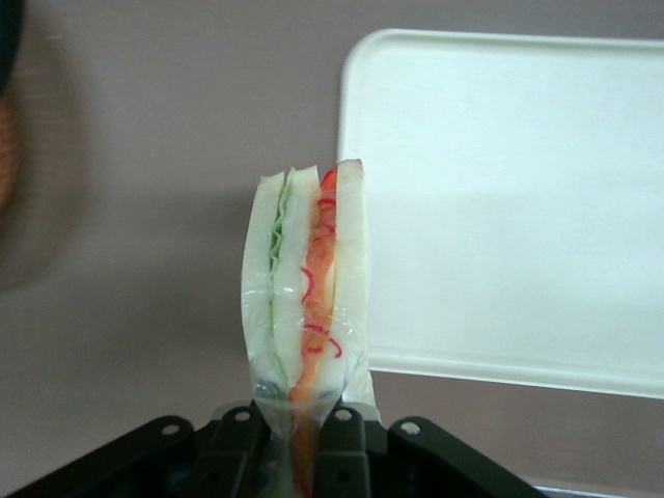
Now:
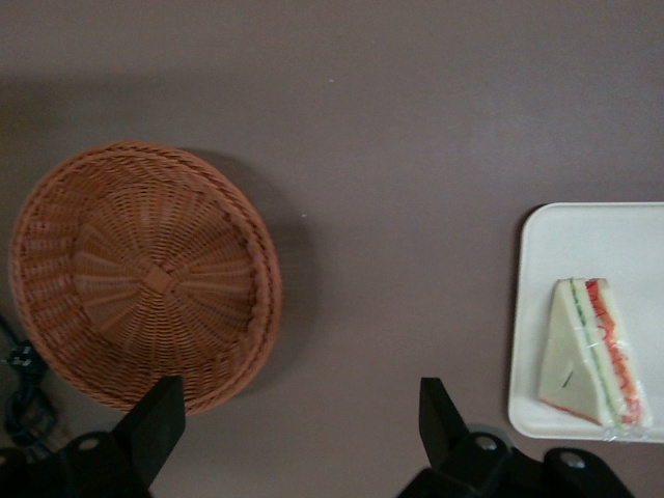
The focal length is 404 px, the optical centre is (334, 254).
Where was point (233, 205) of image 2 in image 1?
out of view
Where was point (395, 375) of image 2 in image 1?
[195, 274]
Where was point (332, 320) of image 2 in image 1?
[110, 193]
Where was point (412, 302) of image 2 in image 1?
[211, 175]
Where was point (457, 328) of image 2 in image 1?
hidden
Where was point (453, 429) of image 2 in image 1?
on the gripper
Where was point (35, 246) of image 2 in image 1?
out of view
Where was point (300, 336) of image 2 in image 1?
[71, 214]
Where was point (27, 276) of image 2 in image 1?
out of view
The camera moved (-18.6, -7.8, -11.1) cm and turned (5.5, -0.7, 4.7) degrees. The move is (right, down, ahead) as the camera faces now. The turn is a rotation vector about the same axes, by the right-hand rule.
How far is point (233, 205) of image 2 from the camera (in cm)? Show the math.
Match in image 1: out of view, so can't triangulate
Estimated depth: about 38.1 cm
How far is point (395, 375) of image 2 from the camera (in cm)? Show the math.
Match in image 1: (195, 274)
Lens distortion: small
With the camera's turn undone = (195, 274) rotated by (-5.5, 0.7, -4.7) degrees = (203, 324)
Disparity in x = 203 - 395 = -192 px
Pixels from centre = 203 - 334 = -131 px
Depth = (focal length * move right - pixels from centre * move ahead) / disparity = (404 * (-18.6) - (-131) * (-11.1)) / (-192) = (-7514.4 - 1454.1) / (-192) = -8968.5 / (-192) = 46.7 cm
